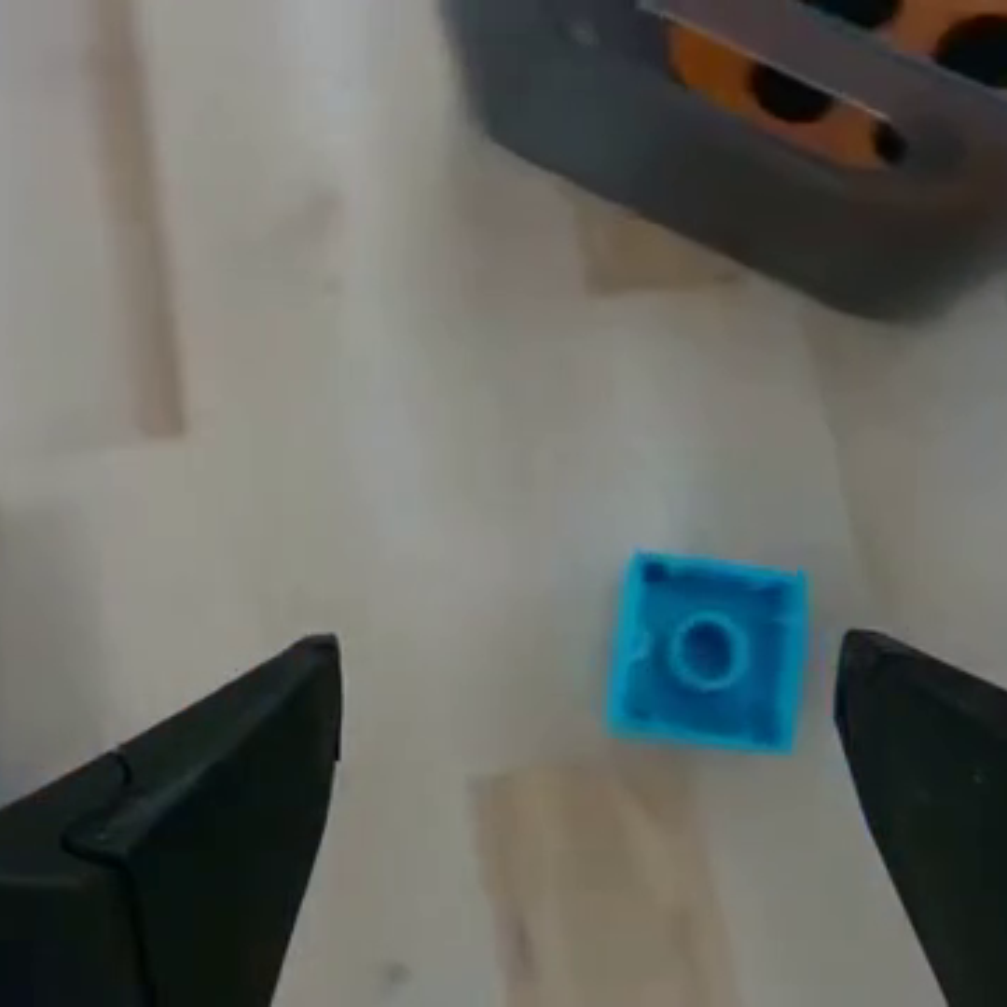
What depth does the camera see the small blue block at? Looks like 16.1 centimeters.
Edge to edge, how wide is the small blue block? Maybe 3.4 centimeters.
